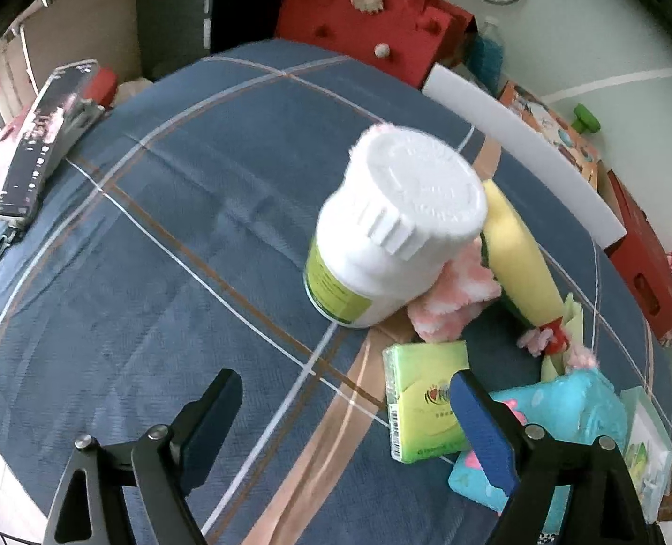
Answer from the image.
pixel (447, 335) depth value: 146 millimetres
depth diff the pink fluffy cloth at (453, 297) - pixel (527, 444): 60 millimetres
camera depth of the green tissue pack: 131 millimetres
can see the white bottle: yes
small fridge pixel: not in frame
